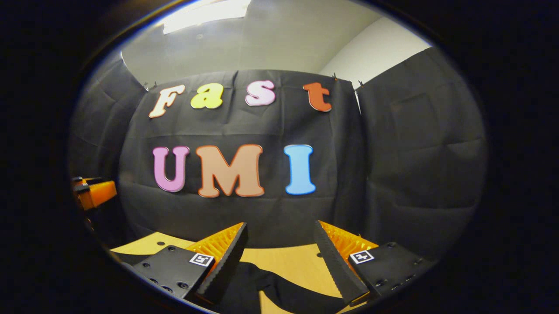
Question: Based on this photo, what's the distance between the point at (384, 220) and the bench near (288, 262)? (Unit: millimeters) Reply in plain English.
Answer: They're about 623 millimeters apart.

Question: distance camera the bench near (288, 262)
(Unit: millimeters) Reply in plain English.
Answer: Approximately 528 millimeters.

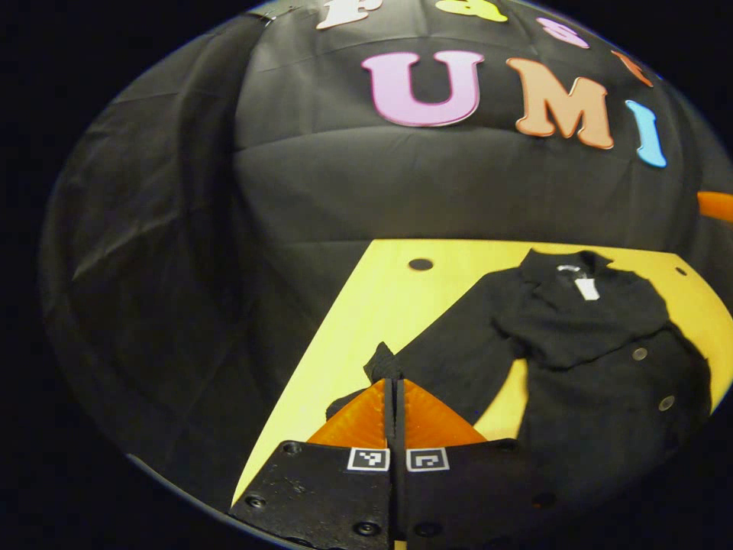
Question: Based on this photo, what's the distance between the point at (298, 308) and the point at (292, 325)? (Unit: millimeters) Reply in plain English.
Answer: They're about 72 millimeters apart.

Question: distance camera the tabletop near (397, 305)
(Unit: millimeters) Reply in plain English.
Answer: Approximately 377 millimeters.

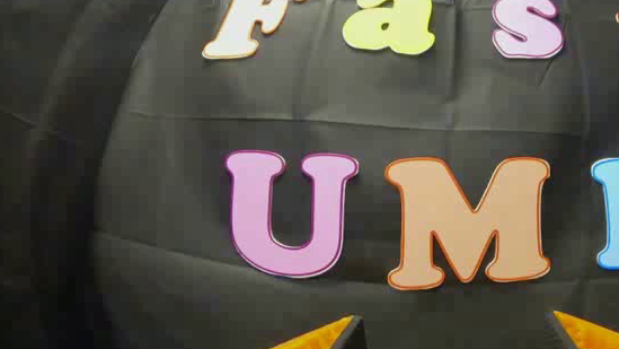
Question: Based on this photo, what's the distance between the point at (298, 22) and the point at (169, 146)? (Unit: millimeters) Reply in plain English.
Answer: They're about 479 millimeters apart.

Question: distance camera the point at (298, 22)
(Unit: millimeters) Reply in plain English.
Answer: Approximately 855 millimeters.

